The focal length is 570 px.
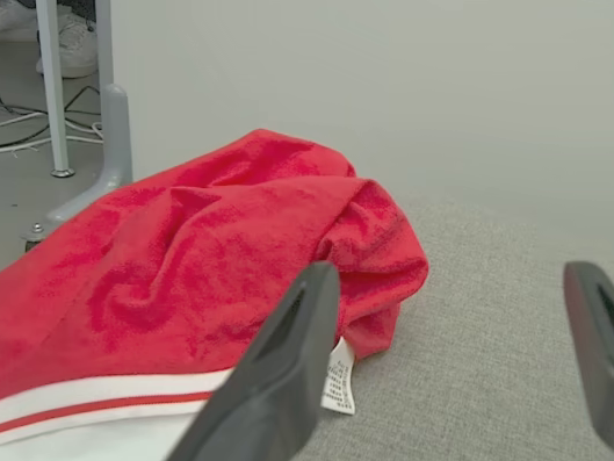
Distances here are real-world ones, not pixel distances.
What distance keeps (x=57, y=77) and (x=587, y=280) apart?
4.131ft

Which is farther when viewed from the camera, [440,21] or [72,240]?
[440,21]

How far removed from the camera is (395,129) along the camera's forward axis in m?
0.821

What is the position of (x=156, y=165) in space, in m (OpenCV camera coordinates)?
(-0.237, -0.106, 1.031)

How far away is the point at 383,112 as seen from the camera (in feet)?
2.683

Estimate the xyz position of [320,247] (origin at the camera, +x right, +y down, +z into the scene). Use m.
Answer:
(0.007, 0.007, 0.245)

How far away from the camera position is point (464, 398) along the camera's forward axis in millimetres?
261

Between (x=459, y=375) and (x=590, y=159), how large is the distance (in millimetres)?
561

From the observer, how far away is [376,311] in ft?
0.874

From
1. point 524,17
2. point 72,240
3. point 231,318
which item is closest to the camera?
point 231,318

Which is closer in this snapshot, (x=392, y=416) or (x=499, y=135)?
(x=392, y=416)

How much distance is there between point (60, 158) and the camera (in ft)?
4.239

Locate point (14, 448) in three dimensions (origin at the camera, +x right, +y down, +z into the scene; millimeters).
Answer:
(-103, 79, 235)

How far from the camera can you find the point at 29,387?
0.808 feet

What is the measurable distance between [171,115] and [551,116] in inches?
23.16

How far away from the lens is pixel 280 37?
0.840 meters

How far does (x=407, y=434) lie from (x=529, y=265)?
18.9 centimetres

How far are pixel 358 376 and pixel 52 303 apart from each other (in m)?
0.133

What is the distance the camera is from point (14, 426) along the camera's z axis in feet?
0.787

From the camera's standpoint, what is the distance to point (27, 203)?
1.204 m

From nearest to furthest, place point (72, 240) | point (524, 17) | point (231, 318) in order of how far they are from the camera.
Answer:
point (231, 318)
point (72, 240)
point (524, 17)

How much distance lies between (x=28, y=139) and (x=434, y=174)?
3.215ft
